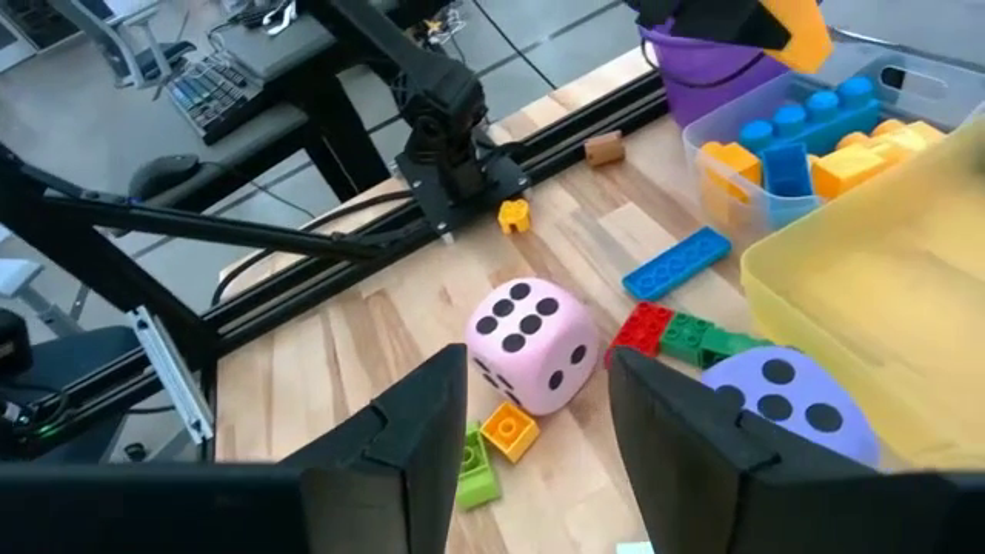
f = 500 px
Operator: Flicking between left and right images of a stereo camera here, which would appear to jump more: the blue block at [702, 248] or the purple die at [774, 382]?
Robot: The purple die.
Operator: Suppose something hits the blue block at [702, 248] on the side opposite the pink die at [531, 336]. Does the blue block at [702, 248] move left or right in the image?
Robot: Left.
Operator: Pulled directly away from the camera, would the purple die at [774, 382] lead the way ahead of the blue block at [702, 248]?
Robot: No.
Operator: If the picture were rotated 270 degrees clockwise, would the pink die at [531, 336] appear below or above the purple die at [774, 382]?
Robot: Below.
Operator: After exchanging the two side halves of this picture, would the right half contain the purple die at [774, 382]?
Robot: No.
